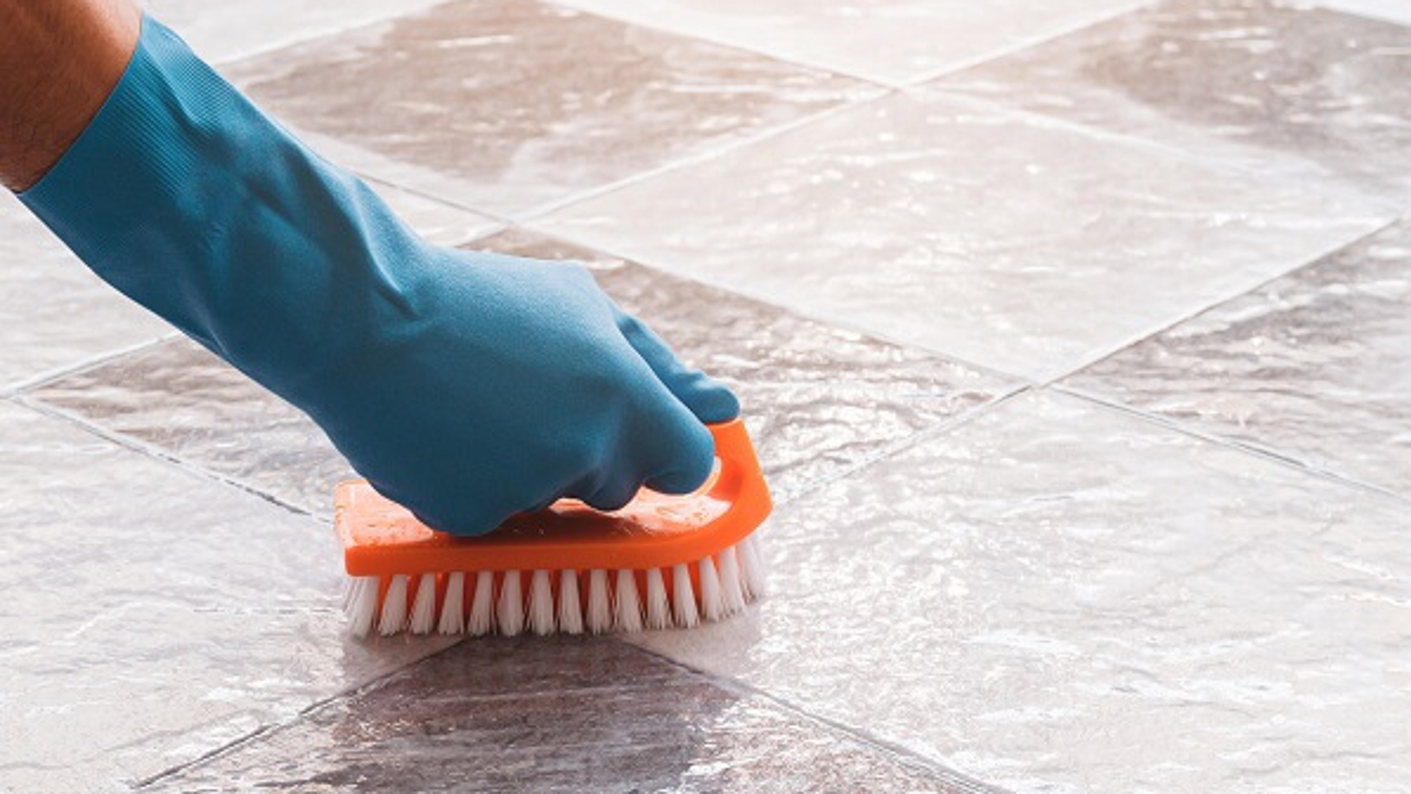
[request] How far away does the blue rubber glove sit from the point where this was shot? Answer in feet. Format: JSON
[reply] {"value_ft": 4.1}
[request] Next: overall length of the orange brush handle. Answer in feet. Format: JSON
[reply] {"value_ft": 0.5}
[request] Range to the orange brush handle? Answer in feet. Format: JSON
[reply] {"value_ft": 4.2}
